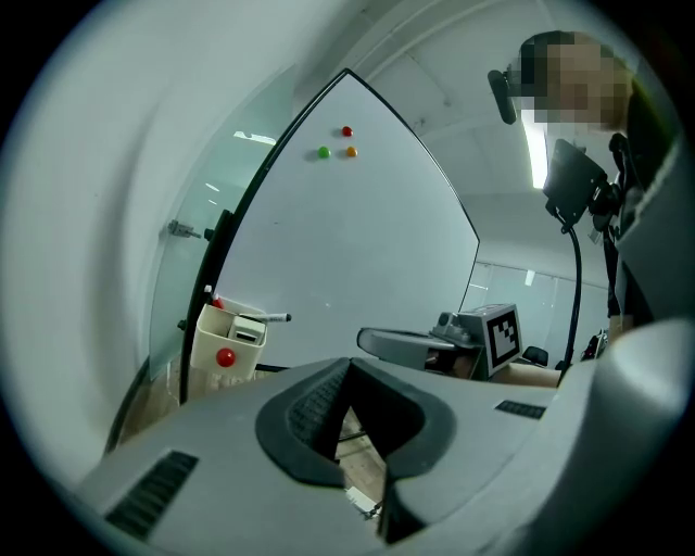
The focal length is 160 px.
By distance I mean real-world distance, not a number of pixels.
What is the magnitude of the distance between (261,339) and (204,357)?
0.103 m

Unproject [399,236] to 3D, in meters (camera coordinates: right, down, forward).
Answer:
(0.169, -0.131, 0.505)

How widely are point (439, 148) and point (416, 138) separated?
2.706 m

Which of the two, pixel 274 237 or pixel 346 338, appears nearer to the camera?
pixel 274 237

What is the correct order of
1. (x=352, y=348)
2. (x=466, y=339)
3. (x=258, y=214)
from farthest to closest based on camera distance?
(x=352, y=348)
(x=258, y=214)
(x=466, y=339)

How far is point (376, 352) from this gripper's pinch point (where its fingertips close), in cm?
6.1

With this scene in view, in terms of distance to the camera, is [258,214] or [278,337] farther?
[278,337]

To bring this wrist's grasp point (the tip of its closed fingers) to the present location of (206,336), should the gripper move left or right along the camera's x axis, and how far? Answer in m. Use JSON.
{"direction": "left", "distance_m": 0.225}

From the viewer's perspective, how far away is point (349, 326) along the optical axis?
0.469 meters

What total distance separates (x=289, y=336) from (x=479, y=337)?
14.94 inches

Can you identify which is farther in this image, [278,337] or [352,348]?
[352,348]

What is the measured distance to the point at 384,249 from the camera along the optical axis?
1.588 feet

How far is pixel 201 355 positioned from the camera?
0.200 m

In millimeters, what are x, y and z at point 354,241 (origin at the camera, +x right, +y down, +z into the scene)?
(22, -93, 425)

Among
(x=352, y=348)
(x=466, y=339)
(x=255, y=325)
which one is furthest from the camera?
(x=352, y=348)

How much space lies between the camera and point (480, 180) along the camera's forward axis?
91.89 inches

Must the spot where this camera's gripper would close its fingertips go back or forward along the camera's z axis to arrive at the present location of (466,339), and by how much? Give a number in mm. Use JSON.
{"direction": "forward", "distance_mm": 35}

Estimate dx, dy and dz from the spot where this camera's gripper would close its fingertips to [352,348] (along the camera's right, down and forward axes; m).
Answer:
(0.011, 0.171, 0.382)

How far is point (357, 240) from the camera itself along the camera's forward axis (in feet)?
1.408

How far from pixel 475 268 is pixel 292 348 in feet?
11.273

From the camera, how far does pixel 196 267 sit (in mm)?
923

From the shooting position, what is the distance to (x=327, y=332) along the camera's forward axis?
0.434m

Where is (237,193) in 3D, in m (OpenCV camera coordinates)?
(-0.913, -0.698, 1.139)

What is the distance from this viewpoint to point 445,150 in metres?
2.118

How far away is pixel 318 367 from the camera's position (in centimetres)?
9.3

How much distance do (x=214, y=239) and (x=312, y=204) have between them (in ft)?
0.709

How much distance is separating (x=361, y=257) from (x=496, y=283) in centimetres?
321.5
